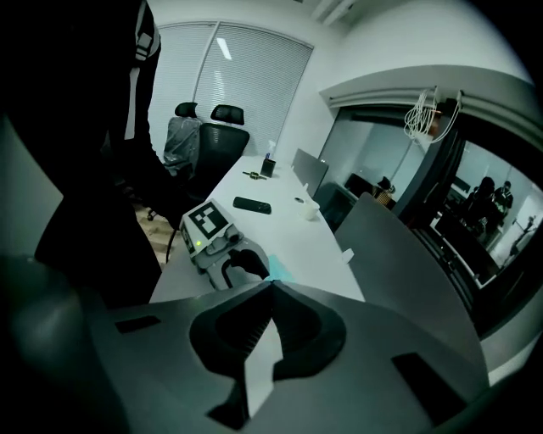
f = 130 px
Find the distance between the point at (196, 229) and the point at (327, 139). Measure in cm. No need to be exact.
190
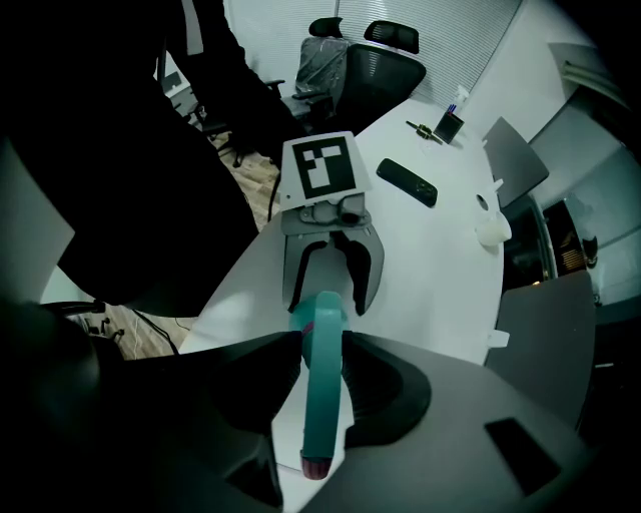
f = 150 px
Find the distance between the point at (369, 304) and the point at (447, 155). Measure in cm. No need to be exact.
66
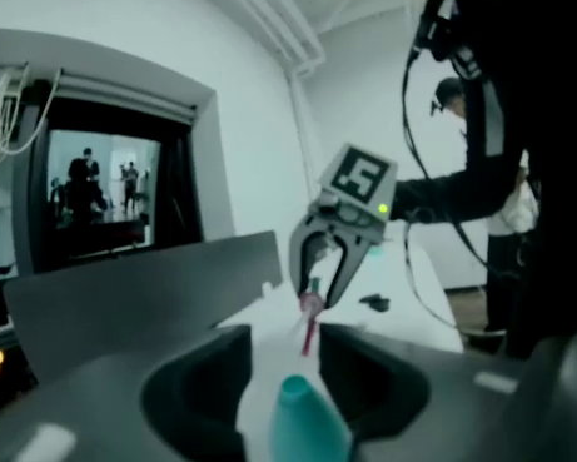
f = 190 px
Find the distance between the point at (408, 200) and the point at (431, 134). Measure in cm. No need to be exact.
174
